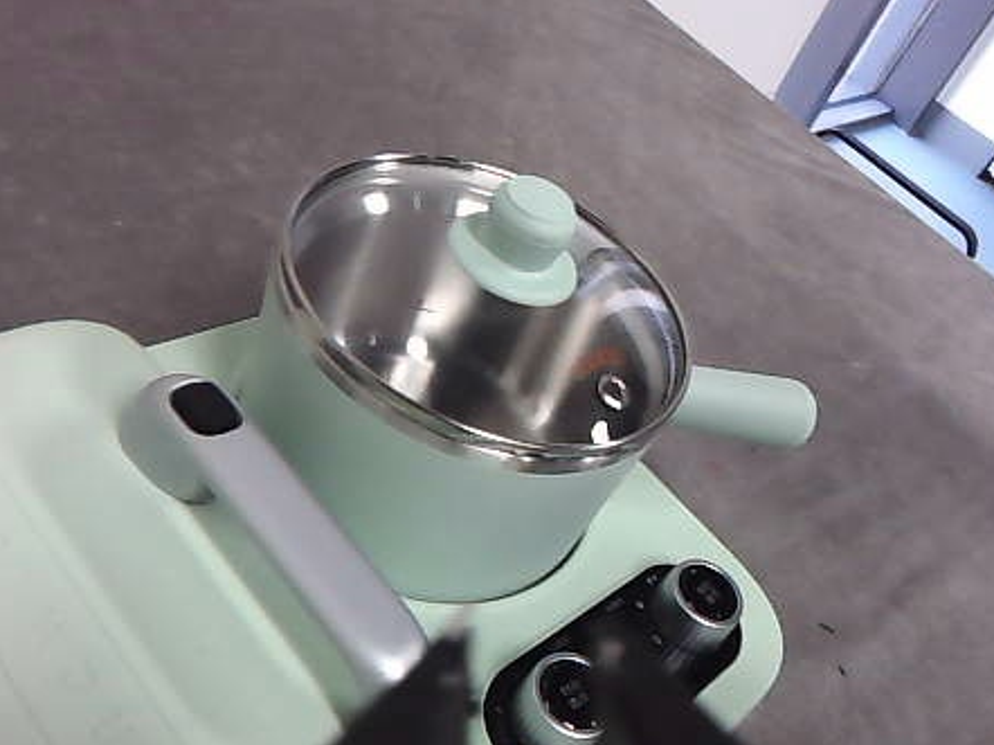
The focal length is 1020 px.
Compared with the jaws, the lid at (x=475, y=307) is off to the left.
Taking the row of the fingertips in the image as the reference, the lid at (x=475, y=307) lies above it.
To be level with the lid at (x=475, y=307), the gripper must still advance 239 mm.
